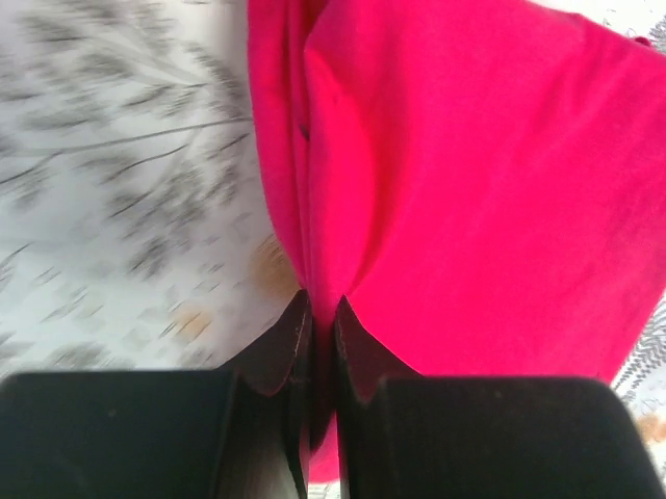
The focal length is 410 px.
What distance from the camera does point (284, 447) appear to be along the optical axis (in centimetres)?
6.9

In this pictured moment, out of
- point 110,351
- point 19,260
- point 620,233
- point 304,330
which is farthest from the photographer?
point 620,233

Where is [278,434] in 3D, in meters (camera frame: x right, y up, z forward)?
(-0.007, -0.027, 0.060)

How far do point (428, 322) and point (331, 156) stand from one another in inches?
3.81

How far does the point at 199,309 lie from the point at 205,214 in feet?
0.137

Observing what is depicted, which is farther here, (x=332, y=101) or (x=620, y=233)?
(x=620, y=233)

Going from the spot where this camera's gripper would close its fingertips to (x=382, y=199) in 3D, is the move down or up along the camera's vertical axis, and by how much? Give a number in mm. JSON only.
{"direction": "up", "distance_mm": 37}

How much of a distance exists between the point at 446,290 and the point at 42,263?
0.532 feet

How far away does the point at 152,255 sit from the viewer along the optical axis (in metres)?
0.158

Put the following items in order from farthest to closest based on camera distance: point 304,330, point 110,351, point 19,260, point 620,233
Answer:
1. point 620,233
2. point 110,351
3. point 19,260
4. point 304,330

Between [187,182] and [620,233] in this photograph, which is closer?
[187,182]

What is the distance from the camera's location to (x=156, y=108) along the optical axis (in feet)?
0.459

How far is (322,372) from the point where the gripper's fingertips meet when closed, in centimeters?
3.8

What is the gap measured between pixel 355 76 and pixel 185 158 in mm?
67

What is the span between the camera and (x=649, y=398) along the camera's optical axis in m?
0.331

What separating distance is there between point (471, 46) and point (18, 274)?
18.3cm

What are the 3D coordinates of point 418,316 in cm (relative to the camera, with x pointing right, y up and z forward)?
(4.2, -2.8, 18.2)

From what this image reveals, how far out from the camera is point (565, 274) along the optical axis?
0.205 meters

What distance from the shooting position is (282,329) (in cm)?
10.5

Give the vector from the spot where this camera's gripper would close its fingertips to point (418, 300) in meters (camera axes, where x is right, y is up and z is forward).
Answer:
(0.042, -0.003, 0.028)

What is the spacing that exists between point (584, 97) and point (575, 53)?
1.8 cm

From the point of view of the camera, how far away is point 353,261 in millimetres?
146

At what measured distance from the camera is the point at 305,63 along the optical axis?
4.76 inches

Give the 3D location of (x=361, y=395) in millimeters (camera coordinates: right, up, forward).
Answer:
(5, -20, 57)

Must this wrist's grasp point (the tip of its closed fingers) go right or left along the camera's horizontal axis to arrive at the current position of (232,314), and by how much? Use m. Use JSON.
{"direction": "left", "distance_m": 0.039}

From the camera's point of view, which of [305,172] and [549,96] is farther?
[549,96]

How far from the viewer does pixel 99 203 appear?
0.145 m
